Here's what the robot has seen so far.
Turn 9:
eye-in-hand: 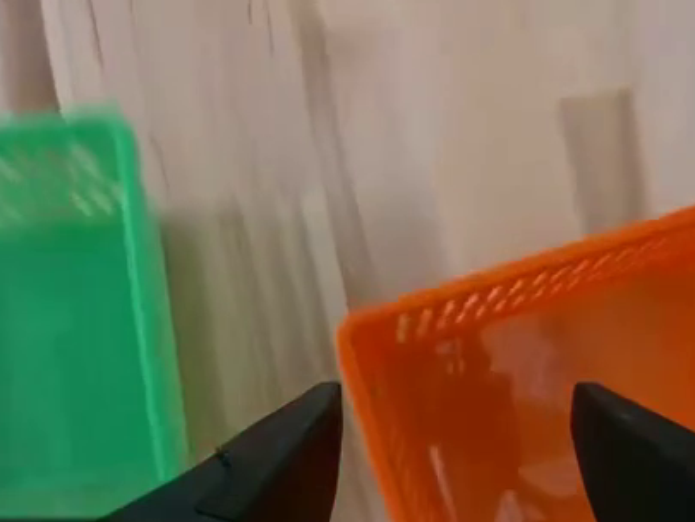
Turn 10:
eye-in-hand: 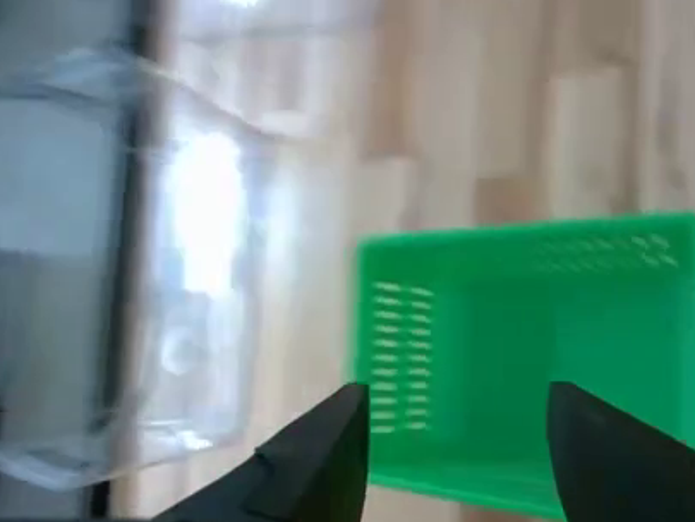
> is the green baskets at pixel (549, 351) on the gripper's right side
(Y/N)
Y
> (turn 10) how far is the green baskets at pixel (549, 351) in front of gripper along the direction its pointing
The forward offset of the green baskets at pixel (549, 351) from the gripper's fingertips along the gripper's axis is 0.174 meters.
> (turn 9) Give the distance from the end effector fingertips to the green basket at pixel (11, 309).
From the fingertips, the distance to the green basket at pixel (11, 309) comes to 0.187 meters.
